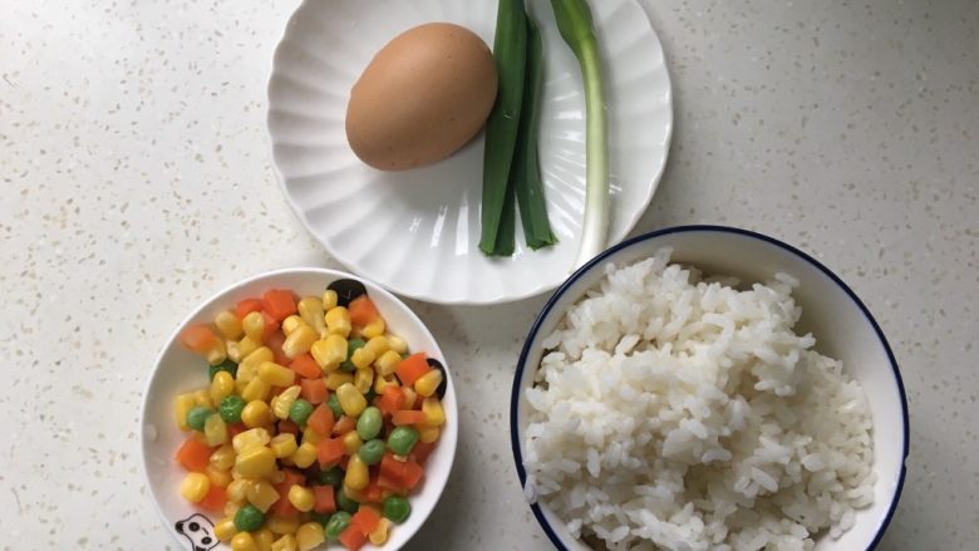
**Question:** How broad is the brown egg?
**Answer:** 4.2 cm.

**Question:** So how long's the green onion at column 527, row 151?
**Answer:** 8.1 cm.

